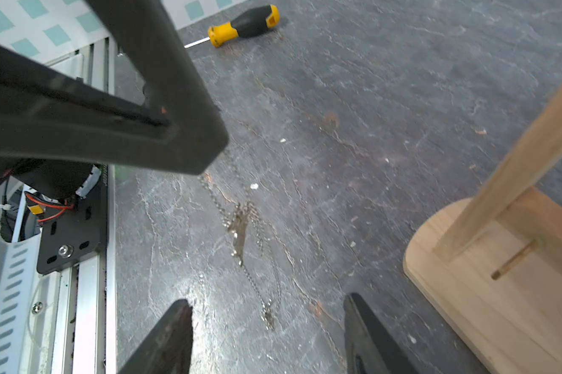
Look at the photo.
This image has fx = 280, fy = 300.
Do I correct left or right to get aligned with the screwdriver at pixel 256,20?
Left for the screwdriver at pixel 256,20.
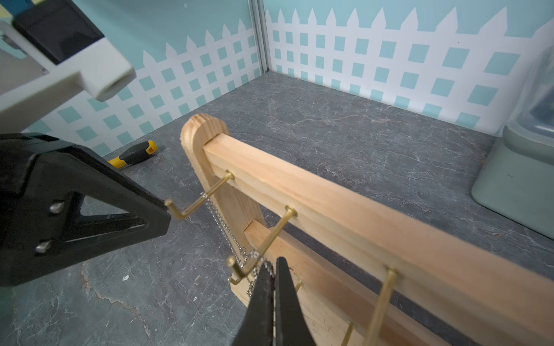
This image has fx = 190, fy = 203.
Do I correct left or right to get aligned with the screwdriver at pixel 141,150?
Left for the screwdriver at pixel 141,150.
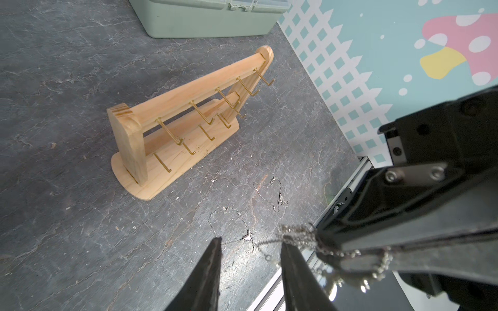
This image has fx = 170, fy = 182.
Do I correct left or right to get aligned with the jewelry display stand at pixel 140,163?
Left for the jewelry display stand at pixel 140,163.
